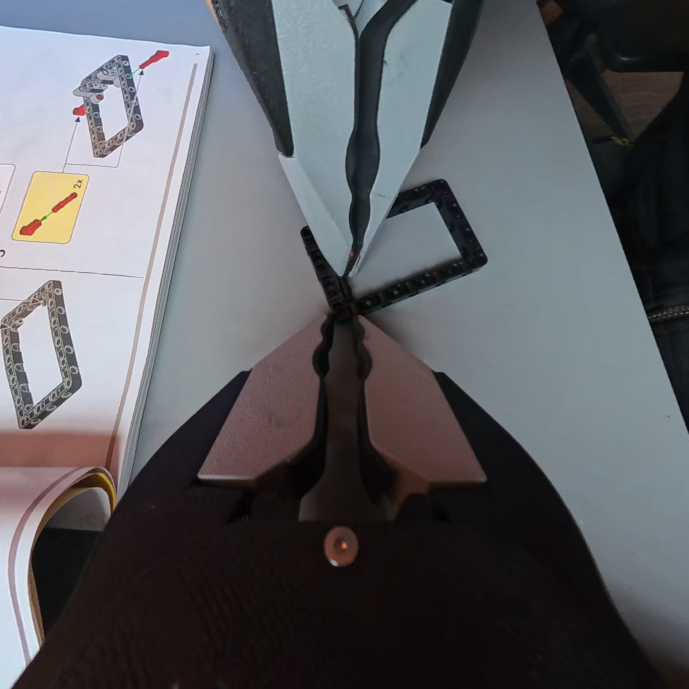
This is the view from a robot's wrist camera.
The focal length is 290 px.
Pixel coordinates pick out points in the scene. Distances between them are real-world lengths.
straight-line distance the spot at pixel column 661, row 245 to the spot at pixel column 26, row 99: 412 millimetres
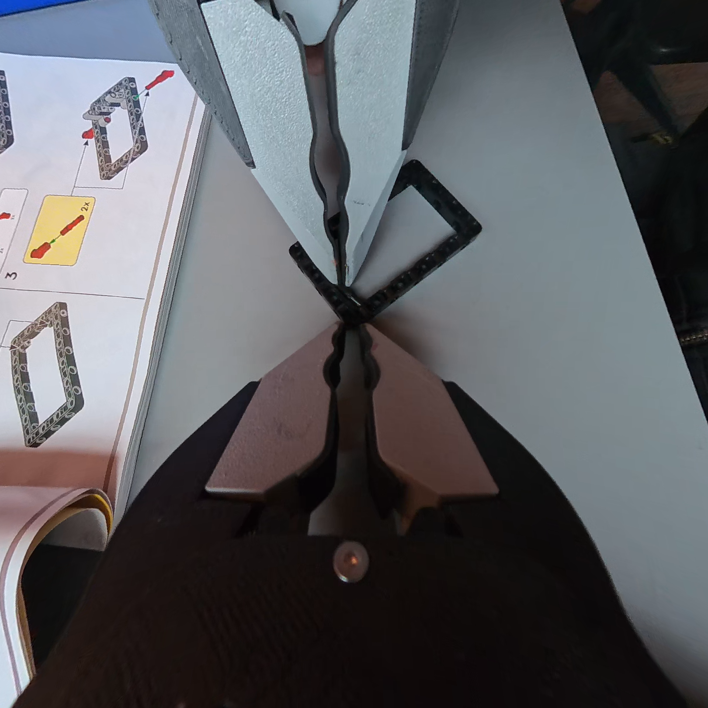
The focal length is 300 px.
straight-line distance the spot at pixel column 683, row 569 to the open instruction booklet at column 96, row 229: 332 millimetres
